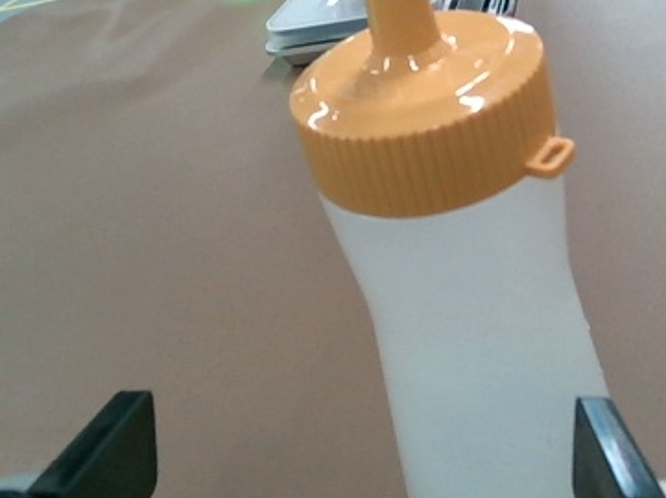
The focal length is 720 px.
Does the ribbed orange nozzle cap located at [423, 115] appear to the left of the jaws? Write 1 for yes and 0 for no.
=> 0
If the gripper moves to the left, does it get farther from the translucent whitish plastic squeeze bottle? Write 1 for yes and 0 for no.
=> 1
